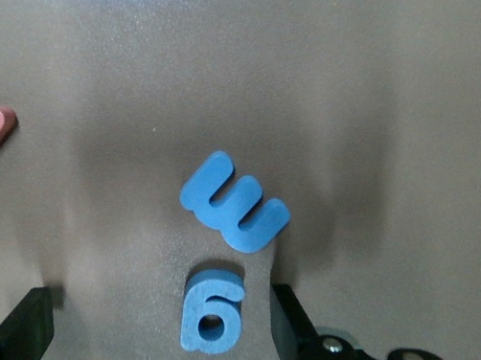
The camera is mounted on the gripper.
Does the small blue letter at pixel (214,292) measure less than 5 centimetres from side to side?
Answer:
yep
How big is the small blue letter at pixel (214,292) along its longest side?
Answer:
Approximately 3.4 centimetres.
